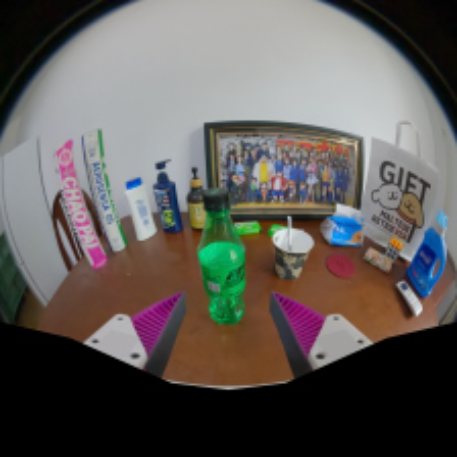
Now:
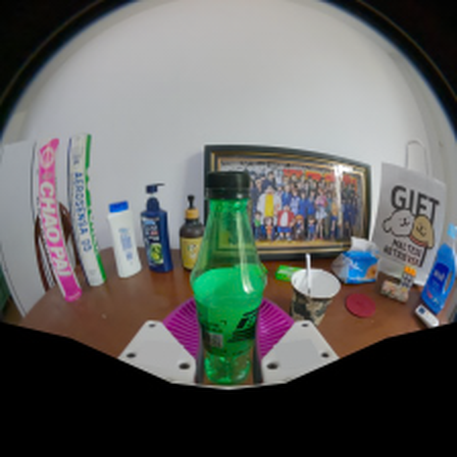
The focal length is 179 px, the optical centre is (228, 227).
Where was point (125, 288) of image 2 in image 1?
[144, 249]
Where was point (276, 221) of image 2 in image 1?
[270, 185]
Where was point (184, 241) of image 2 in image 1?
[191, 206]
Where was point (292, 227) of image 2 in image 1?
[285, 191]
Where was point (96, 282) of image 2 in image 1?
[119, 248]
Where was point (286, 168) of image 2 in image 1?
[279, 139]
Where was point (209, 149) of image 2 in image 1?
[208, 126]
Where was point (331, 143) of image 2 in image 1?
[325, 115]
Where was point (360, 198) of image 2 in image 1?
[352, 167]
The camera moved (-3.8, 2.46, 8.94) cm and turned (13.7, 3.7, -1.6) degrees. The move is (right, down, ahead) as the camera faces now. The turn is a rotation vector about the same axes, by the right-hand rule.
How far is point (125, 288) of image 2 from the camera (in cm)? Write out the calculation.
In image 1: (144, 249)
Lens distortion: too large to triangulate
Depth ~ 38.2 cm
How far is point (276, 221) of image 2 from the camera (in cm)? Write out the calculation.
In image 1: (270, 185)
Lens distortion: small
Corrected for the turn = (270, 185) rotated by (-13.7, -3.7, 1.6) degrees = (258, 230)
Shift in x = 258 - 276 = -18 px
Pixels from centre = 258 - 228 = 30 px
Depth = (focal length * move right - pixels from centre * move ahead) / shift = (179 * (-3.8) - 30 * 8.94) / (-18) = (-680.2 - 268.2) / (-18) = -948.4 / (-18) = 52.7 cm
